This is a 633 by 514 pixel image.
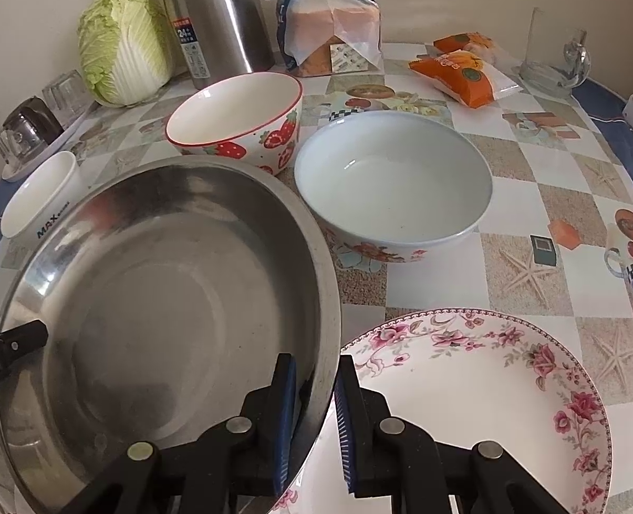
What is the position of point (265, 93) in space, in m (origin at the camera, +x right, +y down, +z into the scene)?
(-0.046, -0.149, 0.264)

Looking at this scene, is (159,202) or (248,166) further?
(159,202)

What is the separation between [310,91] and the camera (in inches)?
13.59

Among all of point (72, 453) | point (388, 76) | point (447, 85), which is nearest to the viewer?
point (72, 453)

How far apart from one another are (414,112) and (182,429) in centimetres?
33.2

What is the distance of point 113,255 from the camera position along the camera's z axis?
19.9 cm

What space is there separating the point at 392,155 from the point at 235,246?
12.2 centimetres

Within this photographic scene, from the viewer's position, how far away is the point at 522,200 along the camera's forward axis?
22.1 centimetres

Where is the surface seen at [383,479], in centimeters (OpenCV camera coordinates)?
(1.6, 5.2, 6.2)

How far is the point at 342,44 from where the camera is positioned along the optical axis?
32.3 cm

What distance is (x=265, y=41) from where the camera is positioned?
0.383 m

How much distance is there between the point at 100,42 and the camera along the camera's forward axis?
300mm

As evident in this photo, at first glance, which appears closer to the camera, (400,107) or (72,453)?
(72,453)

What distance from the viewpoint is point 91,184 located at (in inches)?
12.52

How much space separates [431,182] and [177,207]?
0.556ft

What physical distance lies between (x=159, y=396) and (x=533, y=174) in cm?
32.8

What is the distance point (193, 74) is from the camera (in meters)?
0.390

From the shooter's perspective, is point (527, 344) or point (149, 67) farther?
point (149, 67)

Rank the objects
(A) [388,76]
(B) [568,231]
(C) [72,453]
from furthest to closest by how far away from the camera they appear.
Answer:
(A) [388,76]
(B) [568,231]
(C) [72,453]

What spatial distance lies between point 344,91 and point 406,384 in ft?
1.032

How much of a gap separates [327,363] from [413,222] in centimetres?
10.8

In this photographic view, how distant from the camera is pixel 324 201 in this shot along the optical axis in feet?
0.629

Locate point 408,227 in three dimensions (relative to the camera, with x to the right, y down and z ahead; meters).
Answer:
(0.054, -0.018, 0.185)
